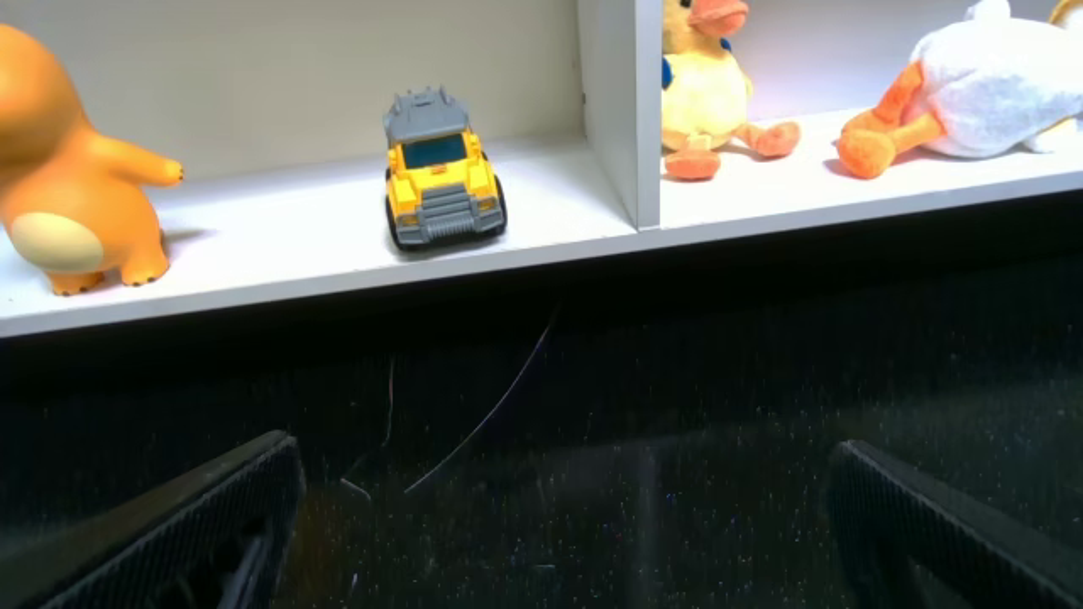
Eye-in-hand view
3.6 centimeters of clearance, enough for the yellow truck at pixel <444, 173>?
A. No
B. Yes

A.

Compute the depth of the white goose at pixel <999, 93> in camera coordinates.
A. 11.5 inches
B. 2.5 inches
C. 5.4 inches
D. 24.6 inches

A.

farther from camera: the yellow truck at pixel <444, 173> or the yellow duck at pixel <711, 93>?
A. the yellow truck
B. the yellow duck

B.

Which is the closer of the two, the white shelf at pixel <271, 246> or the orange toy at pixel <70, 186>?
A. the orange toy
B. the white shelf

A.

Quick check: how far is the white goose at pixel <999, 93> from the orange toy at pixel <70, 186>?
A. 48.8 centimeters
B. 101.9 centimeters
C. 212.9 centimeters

A.

